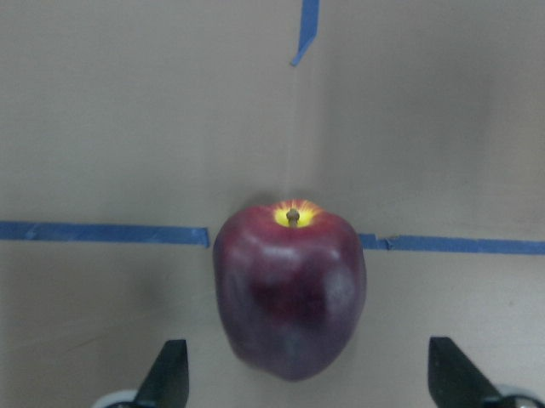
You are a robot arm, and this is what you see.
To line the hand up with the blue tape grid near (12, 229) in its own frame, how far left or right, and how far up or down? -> 146 millimeters to the left, 40 millimeters up
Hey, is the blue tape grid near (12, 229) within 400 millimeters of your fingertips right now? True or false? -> True
